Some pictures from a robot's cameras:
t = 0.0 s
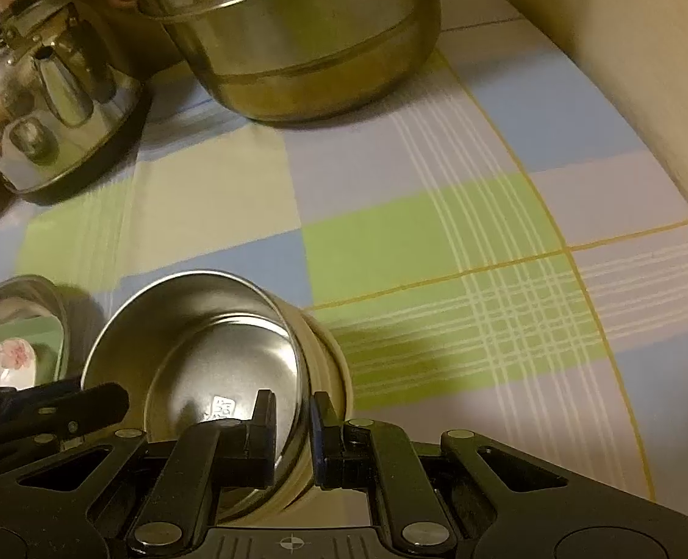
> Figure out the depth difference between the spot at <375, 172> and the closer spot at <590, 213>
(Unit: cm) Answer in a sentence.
In this image, the spot at <375, 172> is behind the spot at <590, 213> by roughly 6.5 centimetres.
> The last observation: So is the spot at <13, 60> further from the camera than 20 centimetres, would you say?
yes
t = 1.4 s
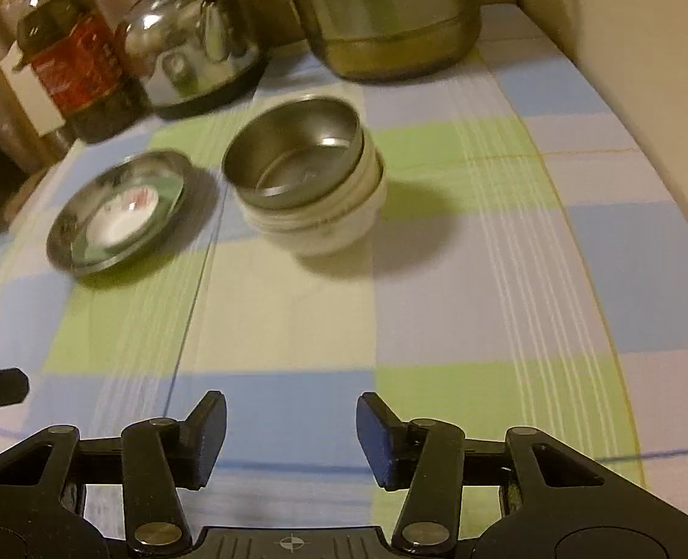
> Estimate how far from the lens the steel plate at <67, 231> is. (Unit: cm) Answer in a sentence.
The steel plate at <67, 231> has a depth from the camera of 51.1 centimetres.
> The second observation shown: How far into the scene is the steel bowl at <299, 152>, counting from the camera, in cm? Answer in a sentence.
The camera sees the steel bowl at <299, 152> at a depth of 39.3 centimetres.
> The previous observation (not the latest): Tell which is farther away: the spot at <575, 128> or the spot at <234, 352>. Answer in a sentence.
Comparing the spot at <234, 352> and the spot at <575, 128>, the more distant object is the spot at <575, 128>.
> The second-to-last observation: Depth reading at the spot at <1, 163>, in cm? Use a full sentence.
The distance from the camera to the spot at <1, 163> comes out to 41.5 centimetres.
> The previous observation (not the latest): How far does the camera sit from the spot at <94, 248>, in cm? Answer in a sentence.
The spot at <94, 248> lies at roughly 40.9 centimetres from the camera.
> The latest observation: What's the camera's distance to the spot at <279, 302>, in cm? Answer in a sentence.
In camera coordinates, the spot at <279, 302> has a depth of 38.4 centimetres.
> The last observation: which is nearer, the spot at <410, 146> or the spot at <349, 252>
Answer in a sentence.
Depth-wise, of the spot at <410, 146> and the spot at <349, 252>, the nearer is the spot at <349, 252>.
